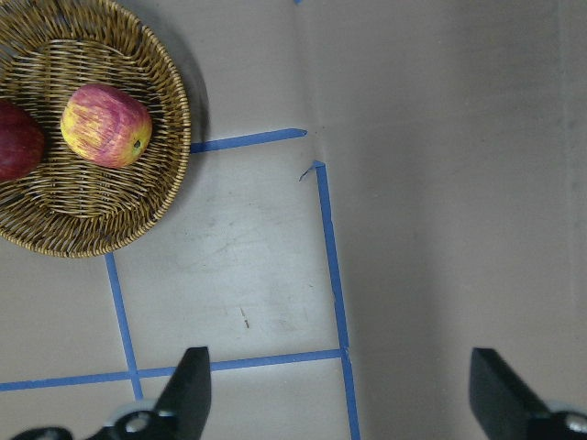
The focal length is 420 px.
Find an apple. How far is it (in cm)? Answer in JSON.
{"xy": [106, 126], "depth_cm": 36.6}
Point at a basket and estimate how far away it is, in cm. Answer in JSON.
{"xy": [76, 208], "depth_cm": 44.9}
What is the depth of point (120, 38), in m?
0.400
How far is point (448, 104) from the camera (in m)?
0.410
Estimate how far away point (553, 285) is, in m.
0.429
